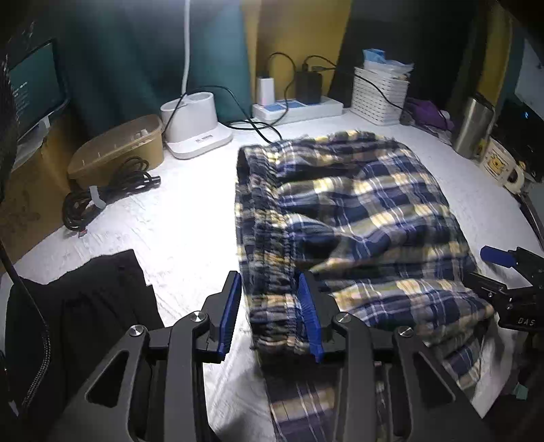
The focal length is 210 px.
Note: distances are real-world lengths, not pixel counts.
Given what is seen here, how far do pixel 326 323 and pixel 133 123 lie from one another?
0.368m

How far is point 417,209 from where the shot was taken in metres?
0.149

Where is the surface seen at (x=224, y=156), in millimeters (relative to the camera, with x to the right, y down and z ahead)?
(-68, -97, 285)

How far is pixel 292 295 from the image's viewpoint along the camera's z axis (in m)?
0.111

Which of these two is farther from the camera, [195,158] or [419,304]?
[195,158]

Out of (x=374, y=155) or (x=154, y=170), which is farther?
(x=154, y=170)

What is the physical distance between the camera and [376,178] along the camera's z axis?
0.175 m

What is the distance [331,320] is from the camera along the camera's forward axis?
0.243 ft

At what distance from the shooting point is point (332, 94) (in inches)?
16.15

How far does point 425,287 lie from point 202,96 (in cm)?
38.4

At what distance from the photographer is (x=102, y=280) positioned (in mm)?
132

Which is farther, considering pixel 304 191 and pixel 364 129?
pixel 364 129

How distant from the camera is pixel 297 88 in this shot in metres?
0.356

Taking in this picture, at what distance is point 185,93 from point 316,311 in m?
0.346

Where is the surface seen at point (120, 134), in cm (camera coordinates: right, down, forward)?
(-23.2, -13.9, 23.8)

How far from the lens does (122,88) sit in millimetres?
220

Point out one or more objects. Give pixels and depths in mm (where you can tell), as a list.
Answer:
- coiled cable (105,197)
- black garment (85,306)
- brown box (116,153): 209 mm
- power strip (299,109): 353 mm

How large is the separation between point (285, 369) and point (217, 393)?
0.176 feet
